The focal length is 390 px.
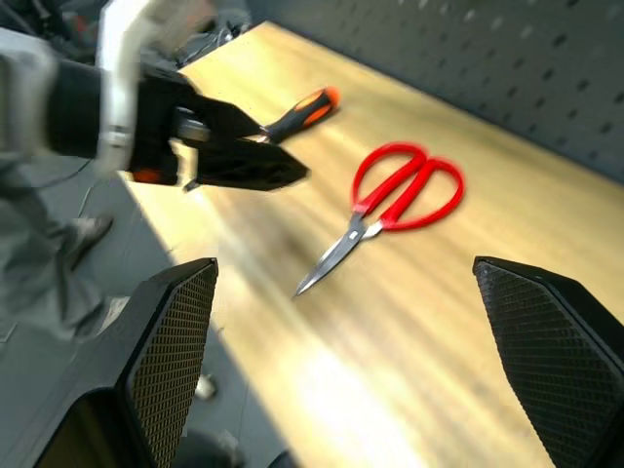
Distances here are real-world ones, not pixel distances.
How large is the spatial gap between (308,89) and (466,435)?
14.65 inches

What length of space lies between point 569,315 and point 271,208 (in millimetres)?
279

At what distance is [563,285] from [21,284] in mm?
1094

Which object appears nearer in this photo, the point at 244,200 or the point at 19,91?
the point at 19,91

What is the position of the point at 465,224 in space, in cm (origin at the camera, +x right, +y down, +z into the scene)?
(11.8, -0.6, 28.4)

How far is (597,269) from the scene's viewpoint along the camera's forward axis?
242 mm

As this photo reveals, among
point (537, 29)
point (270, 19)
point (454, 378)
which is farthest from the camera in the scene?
point (270, 19)

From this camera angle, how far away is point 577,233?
260 mm

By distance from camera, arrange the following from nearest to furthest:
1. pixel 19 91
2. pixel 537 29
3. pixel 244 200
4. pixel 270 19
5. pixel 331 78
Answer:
1. pixel 19 91
2. pixel 537 29
3. pixel 244 200
4. pixel 331 78
5. pixel 270 19

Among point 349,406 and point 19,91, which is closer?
point 19,91

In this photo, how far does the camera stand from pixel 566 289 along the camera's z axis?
0.074 m

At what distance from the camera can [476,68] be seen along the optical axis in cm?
33.1

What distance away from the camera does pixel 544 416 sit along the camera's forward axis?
0.245 feet

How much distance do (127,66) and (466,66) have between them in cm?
28.1

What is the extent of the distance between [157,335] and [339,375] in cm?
18.7

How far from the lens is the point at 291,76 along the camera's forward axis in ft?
1.536

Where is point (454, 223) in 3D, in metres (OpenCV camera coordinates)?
(0.110, -0.007, 0.286)

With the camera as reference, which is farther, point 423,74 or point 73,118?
point 423,74

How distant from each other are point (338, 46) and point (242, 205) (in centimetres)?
27.0

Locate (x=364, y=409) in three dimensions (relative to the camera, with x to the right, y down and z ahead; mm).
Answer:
(33, 102, 220)

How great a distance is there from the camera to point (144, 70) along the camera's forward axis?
20.4 cm

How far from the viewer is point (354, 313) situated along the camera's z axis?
25.8 centimetres

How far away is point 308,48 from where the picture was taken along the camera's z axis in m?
0.509
